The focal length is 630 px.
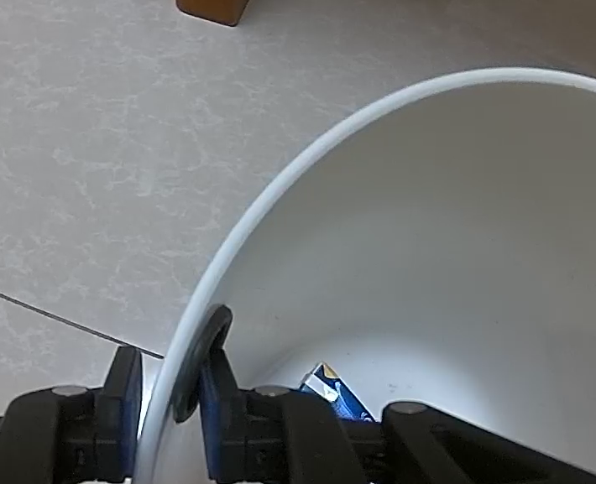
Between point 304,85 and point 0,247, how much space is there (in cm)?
25.0

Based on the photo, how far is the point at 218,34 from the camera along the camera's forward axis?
472 mm

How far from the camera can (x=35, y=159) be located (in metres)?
0.411

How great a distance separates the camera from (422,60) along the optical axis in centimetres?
49.3

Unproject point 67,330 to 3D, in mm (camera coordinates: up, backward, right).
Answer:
(-57, -374, -142)

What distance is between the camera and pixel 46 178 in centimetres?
40.7

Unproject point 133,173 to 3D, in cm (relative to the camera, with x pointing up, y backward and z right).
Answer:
(4.7, -41.9, -11.2)

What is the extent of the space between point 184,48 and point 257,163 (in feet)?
0.371

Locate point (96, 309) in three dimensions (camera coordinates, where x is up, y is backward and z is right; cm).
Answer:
(-4.4, -38.2, -12.5)

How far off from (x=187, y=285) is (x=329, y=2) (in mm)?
269

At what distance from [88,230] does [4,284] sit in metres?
0.067

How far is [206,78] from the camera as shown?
455mm

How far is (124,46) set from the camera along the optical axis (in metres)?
0.456

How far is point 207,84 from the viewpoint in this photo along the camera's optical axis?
0.454 metres

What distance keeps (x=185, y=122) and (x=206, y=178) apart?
0.046 meters

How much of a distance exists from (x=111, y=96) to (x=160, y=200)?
3.62 inches

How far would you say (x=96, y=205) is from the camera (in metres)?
0.406

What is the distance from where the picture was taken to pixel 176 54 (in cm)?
45.9
